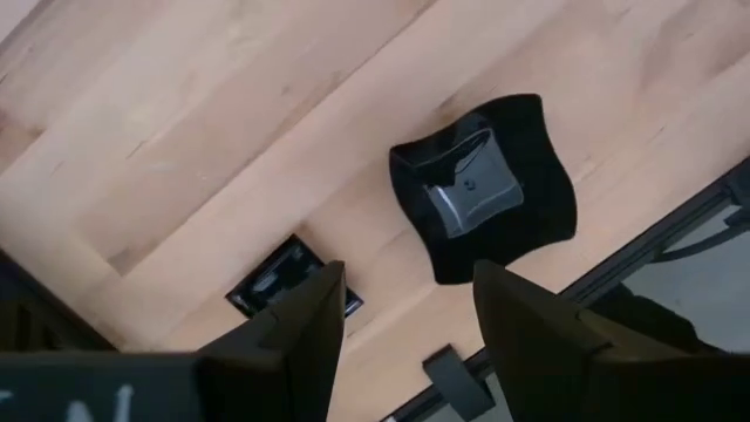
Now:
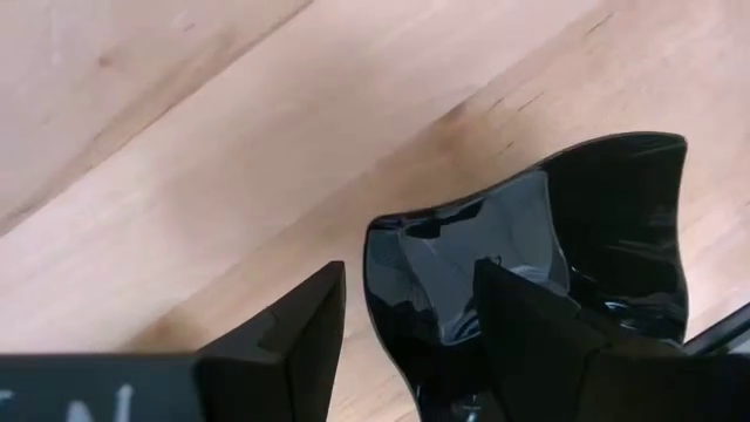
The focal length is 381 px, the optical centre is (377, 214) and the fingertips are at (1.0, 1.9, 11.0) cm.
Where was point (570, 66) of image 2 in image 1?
[512, 68]
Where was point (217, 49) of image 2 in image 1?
[328, 84]
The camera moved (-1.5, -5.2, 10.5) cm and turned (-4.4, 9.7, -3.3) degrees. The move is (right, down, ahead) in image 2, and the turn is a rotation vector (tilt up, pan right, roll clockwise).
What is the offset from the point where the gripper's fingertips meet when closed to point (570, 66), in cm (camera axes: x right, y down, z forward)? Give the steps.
Match in image 1: (512, 68)
Lens distortion: small
With the camera's turn undone = (512, 68) rotated by (4.4, -9.7, 3.3) degrees = (455, 47)
Shift in x = 455 - 570 = -115 px
Pixels from centre = 455 - 377 = 78 px
Depth = (focal length * move right - pixels from centre * move ahead) / shift = (381 * (-1.5) - 78 * 10.5) / (-115) = (-571.5 - 819) / (-115) = -1390.5 / (-115) = 12.1 cm
Right of the camera = (x - centre x) * depth / focal length = (570 - 377) * 12.1 / 381 = 6.1 cm
Down from the camera = (y - centre y) * depth / focal length = (66 - 214) * 12.1 / 381 = -4.7 cm
Offset = (right, down, depth) - fingertips = (6.1, -4.7, 12.1) - (1.0, 1.9, 11.0) = (5.1, -6.6, 1.1) cm
Between the fingers? no
